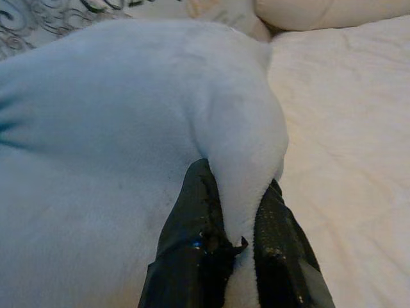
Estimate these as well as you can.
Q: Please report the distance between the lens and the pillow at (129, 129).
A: roughly 11.4 centimetres
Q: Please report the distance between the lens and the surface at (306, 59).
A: roughly 79.3 centimetres
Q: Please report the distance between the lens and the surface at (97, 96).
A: roughly 12.0 centimetres
